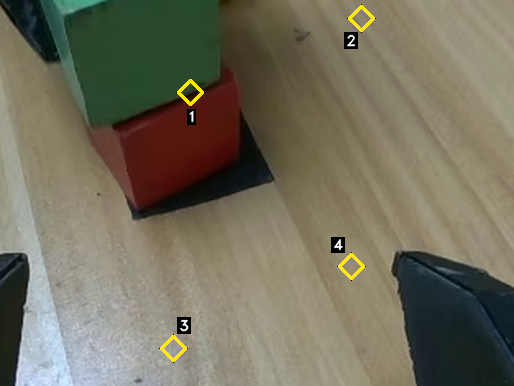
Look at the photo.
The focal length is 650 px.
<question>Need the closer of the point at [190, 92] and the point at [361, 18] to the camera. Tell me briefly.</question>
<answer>Closer: the point at [190, 92]</answer>
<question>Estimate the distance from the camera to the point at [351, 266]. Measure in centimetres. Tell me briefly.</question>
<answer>Looks like 20.2 cm.</answer>
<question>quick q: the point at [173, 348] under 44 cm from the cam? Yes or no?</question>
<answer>yes</answer>
